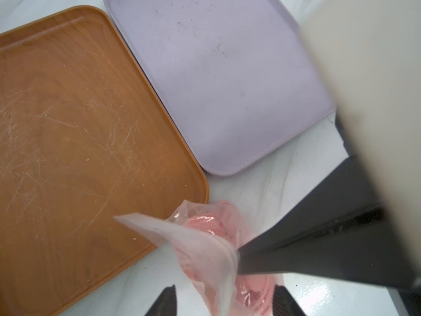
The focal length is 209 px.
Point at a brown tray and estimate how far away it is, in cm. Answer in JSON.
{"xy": [60, 145], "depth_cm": 23.4}
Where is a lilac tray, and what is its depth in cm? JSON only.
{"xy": [221, 81], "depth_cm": 27.0}
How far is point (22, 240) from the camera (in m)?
0.207
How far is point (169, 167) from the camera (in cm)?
23.7
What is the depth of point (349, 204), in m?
0.077
